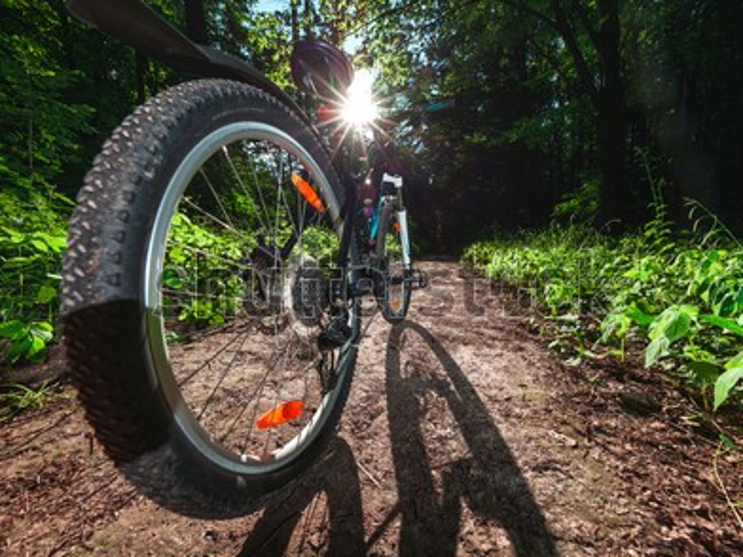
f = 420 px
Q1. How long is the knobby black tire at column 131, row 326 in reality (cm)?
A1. 67.0

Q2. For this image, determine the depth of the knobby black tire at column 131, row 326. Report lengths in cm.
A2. 65.2

